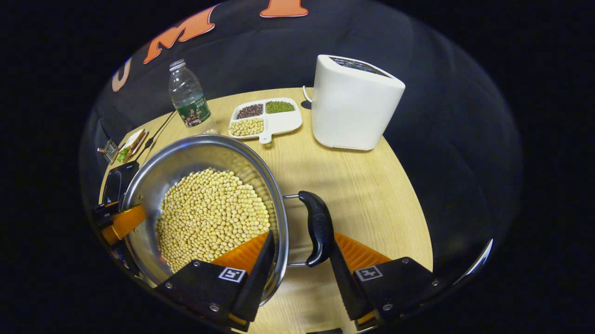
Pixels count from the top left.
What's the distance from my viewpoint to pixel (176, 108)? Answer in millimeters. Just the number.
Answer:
175
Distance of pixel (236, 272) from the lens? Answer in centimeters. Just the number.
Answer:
6.8
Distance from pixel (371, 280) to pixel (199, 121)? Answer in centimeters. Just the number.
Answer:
31.9
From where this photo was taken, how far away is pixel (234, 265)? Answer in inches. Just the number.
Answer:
3.3
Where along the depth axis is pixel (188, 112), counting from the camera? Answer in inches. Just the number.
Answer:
7.4
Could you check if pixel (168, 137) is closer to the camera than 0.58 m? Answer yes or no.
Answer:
yes
